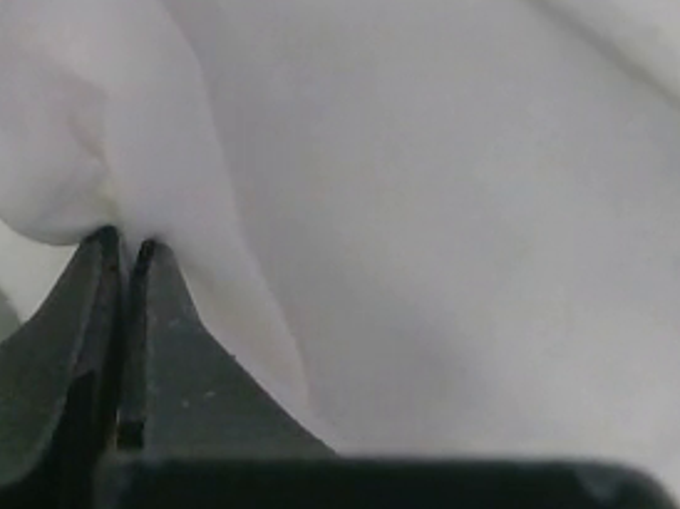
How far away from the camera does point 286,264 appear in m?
0.20

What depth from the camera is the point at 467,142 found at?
19.2cm

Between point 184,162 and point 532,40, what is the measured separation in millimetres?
68

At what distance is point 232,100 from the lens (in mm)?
178

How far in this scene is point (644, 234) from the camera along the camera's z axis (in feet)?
0.68

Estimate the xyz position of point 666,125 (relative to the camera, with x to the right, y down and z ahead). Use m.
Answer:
(0.062, -0.026, 0.199)

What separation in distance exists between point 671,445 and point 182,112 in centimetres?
13.4

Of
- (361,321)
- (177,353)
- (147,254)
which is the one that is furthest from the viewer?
(361,321)

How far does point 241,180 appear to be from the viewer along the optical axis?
18.5cm

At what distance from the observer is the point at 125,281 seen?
12.5 cm

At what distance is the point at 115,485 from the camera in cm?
3.3

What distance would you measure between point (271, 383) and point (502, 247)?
5.4cm

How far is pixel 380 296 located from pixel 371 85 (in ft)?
0.14

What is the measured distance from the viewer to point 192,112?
174 millimetres

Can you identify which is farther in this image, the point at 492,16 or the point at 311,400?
the point at 311,400

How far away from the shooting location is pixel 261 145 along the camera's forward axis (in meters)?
0.18

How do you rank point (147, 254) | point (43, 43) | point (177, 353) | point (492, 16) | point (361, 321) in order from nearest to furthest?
point (177, 353), point (147, 254), point (43, 43), point (492, 16), point (361, 321)

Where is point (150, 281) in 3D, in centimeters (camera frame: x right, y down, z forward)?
(-2.4, 0.3, 12.1)

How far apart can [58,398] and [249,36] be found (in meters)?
0.10

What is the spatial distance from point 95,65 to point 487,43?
7.3cm

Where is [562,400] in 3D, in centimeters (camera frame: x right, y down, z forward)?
(4.6, 3.0, 22.2)

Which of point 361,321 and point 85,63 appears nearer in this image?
point 85,63

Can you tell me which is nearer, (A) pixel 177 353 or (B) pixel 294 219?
(A) pixel 177 353
